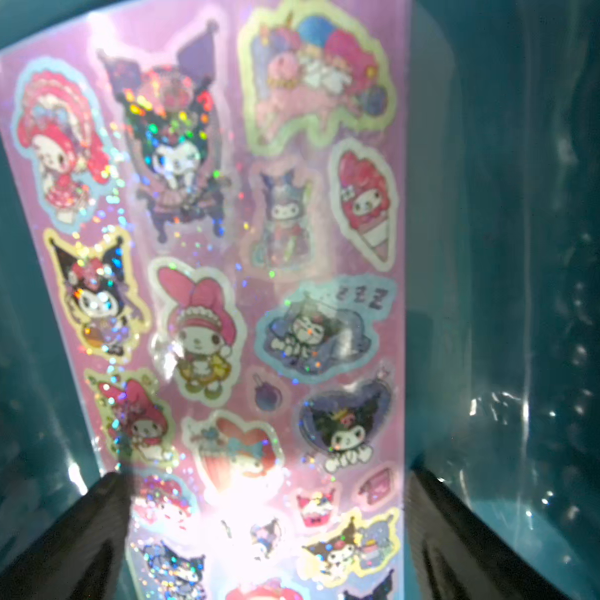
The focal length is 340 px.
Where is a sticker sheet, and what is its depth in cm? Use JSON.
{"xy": [203, 126], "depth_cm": 6.6}
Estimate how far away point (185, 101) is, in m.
0.07
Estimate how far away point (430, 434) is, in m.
0.09
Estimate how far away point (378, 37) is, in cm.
6.3
